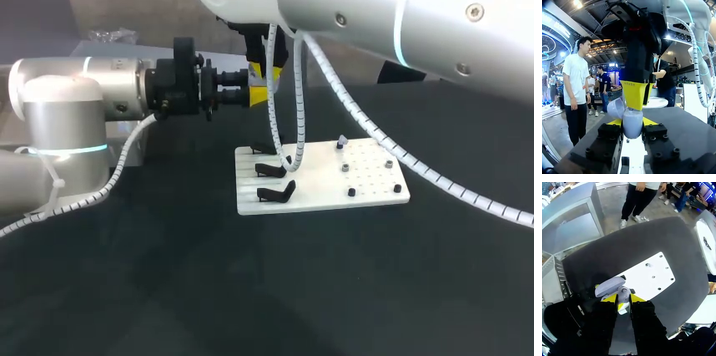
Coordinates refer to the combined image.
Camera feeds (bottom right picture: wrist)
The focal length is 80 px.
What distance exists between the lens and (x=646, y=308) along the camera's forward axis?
7.9 cm

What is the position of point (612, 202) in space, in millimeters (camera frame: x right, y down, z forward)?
(-353, -1432, 1146)

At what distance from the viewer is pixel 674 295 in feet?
1.015

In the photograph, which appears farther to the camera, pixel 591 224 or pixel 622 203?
pixel 622 203

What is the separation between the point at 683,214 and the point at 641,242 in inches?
88.75

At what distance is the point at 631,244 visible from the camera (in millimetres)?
323

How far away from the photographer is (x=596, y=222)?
0.690 m

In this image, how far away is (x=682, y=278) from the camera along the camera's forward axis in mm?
322

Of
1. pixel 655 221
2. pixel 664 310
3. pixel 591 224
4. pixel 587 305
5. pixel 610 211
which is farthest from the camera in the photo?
pixel 610 211

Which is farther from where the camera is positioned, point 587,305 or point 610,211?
point 610,211

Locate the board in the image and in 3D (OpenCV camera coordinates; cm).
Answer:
[654, 274], at (10.5, 2.2, 30.8)

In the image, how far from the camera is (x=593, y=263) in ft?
0.980

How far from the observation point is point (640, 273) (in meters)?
0.304

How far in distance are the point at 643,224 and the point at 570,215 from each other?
0.710 m

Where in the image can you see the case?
(613,287)

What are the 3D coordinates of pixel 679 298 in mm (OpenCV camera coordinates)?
(259, 153, 310)

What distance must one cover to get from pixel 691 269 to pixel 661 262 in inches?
8.50

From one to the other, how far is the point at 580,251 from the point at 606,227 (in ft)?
3.265

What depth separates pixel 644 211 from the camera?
1171 mm
